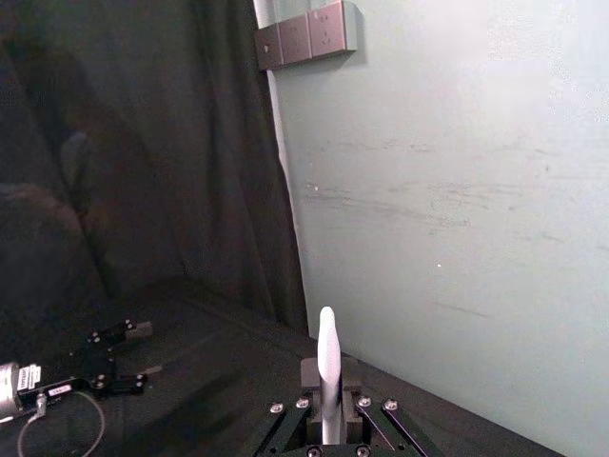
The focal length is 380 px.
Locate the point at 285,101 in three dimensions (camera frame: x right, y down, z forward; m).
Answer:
(-0.043, -0.306, 0.896)

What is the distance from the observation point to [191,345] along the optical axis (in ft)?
2.169

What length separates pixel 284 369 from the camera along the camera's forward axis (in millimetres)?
581

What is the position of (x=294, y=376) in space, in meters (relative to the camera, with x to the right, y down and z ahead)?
(-0.014, 0.223, 0.565)

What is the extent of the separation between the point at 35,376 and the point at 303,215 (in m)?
0.686

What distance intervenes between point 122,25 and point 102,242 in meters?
0.440

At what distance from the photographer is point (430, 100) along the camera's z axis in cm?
66.0

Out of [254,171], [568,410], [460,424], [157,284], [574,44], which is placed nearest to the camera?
[460,424]

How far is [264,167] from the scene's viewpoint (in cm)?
93.8

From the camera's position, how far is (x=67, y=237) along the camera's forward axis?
764 mm

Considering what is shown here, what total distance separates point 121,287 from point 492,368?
826 millimetres

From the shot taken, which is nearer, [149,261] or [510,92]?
[510,92]

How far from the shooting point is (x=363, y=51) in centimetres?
71.6

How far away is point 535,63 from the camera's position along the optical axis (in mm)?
538

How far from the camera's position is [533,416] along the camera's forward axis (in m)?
0.743

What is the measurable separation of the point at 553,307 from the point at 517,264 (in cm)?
9.2

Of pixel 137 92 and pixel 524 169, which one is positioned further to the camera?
pixel 137 92

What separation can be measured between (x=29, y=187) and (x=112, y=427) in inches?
18.65

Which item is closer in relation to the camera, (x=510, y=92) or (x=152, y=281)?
(x=510, y=92)

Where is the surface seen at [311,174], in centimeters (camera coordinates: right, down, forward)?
(1.9, -13.4, 92.7)

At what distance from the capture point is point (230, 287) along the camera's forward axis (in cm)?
100.8

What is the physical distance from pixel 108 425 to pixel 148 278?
0.394 metres

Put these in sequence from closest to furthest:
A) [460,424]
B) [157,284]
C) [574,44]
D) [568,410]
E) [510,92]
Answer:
[460,424]
[574,44]
[510,92]
[568,410]
[157,284]
